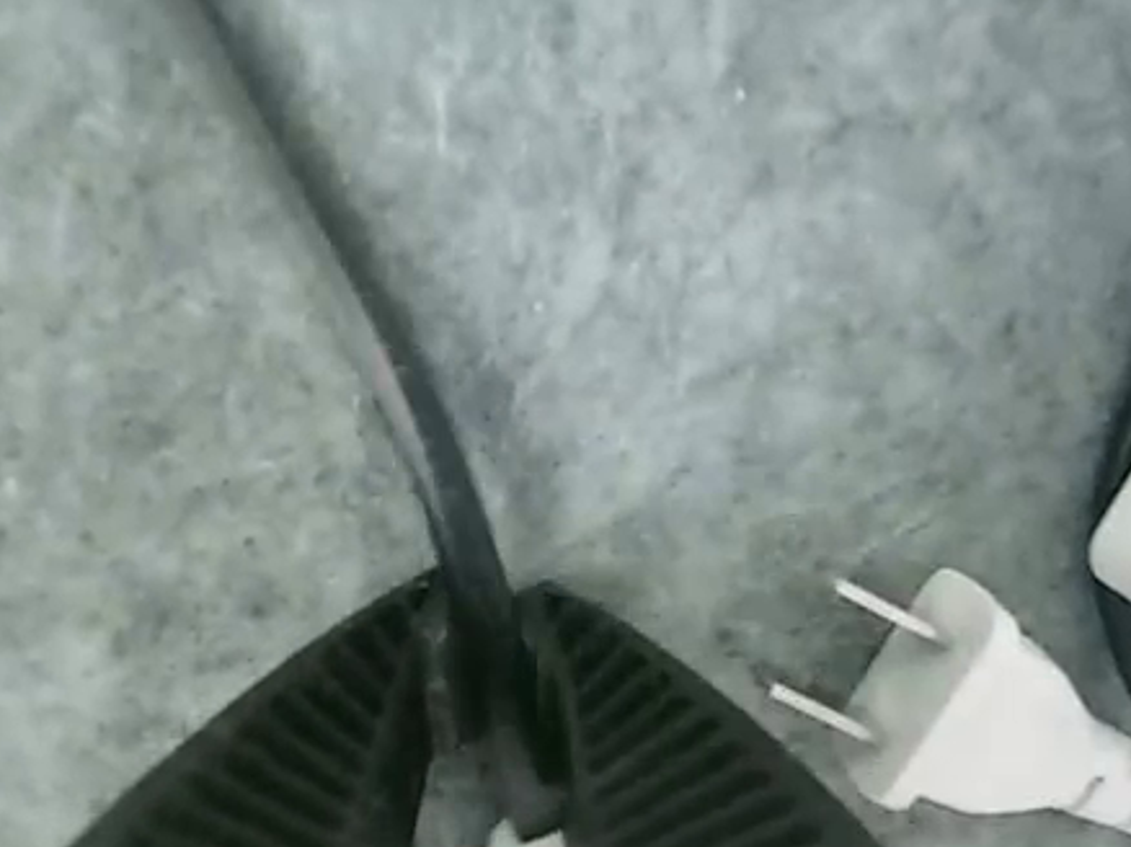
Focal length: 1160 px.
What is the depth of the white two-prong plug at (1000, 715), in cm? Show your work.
Physical size ≈ 2.2 cm
Edges: (916, 802), (1053, 661)
Size in pixels = sqrt((1053 - 916)^2 + (802 - 661)^2) = 197 px
Depth = focal length * physical size / size in pixels = 1160 * 2.2 / 197 = 13.0 cm
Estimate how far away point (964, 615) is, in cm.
13.1
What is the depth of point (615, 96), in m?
0.108
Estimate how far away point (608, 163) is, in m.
0.110
